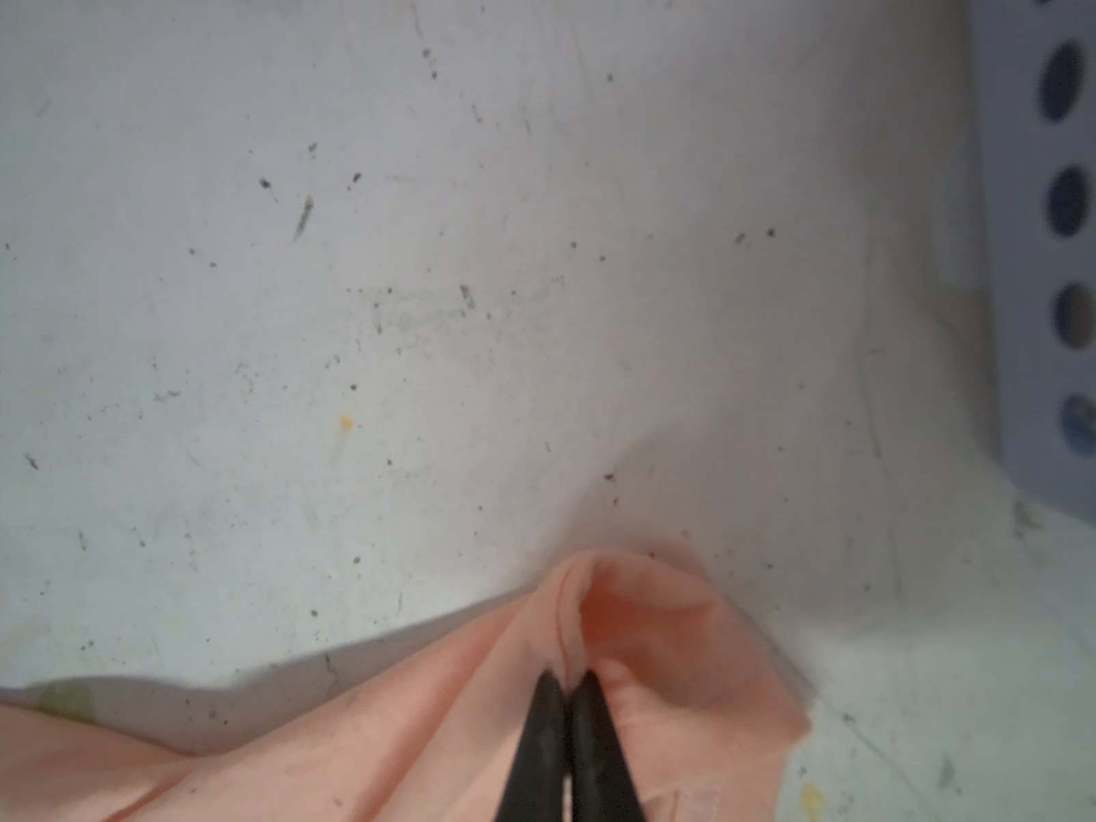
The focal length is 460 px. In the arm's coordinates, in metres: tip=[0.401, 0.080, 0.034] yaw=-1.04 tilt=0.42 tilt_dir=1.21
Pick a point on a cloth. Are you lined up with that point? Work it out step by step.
Cloth: at (404, 751)
Where the gripper would land: (586, 637)
Error right in the image ≈ -0.046 m
Error up in the image ≈ -0.031 m
Image right, in the arm's axes = (cos(yaw), sin(yaw)) = (cos(-1.04), sin(-1.04)) = (0.506, -0.862)
Image up, in the arm's axes = (-sin(yaw), cos(yaw)) = (0.862, 0.506)
Move = error right × image right + error up × image up = -0.046 × (0.506, -0.862) + (-0.031) × (0.862, 0.506) = (-0.050, 0.024) m
New position = tip + move = (0.401, 0.080) + (-0.050, 0.024) = (0.351, 0.104) m
Distance to move = √((-0.050)² + 0.024²) = 0.055 m
Lined up (within 0.02 m)? 0.055 ≥ 0.02, so no
